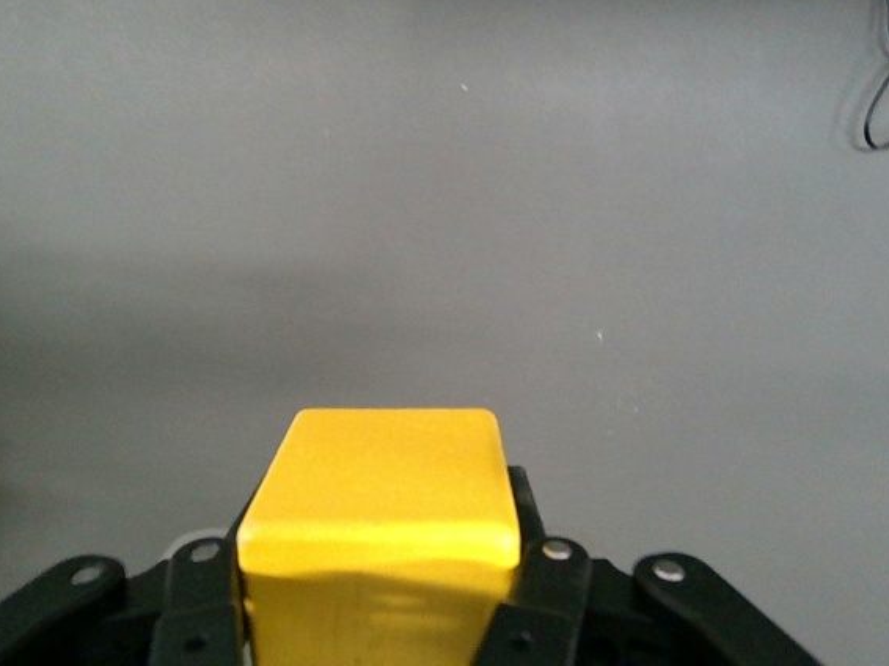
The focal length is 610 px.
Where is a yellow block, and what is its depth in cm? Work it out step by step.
Position in the image: (379, 536)
Edges: (237, 537), (519, 537)
Size in pixels = 519 - 237 = 282 px
Actual size ≈ 5.0 cm
Distance = focal length * actual size / size in pixels = 610 * 5.0 / 282 = 10.8 cm
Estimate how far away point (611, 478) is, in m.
0.61
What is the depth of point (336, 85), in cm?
52.6
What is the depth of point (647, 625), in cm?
10.1
